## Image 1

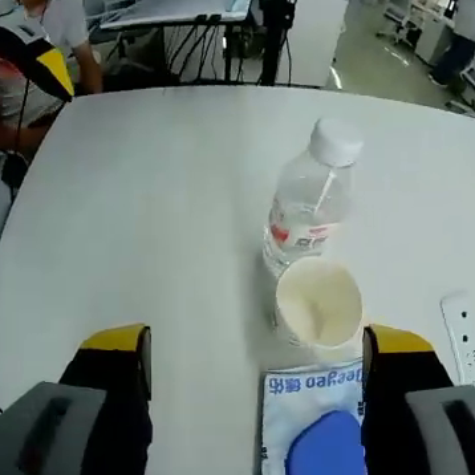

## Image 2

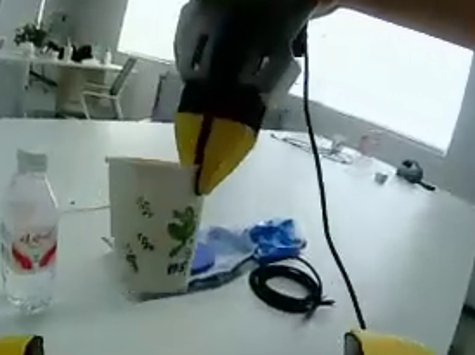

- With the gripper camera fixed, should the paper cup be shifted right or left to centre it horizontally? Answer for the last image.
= right
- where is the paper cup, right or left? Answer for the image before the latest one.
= right
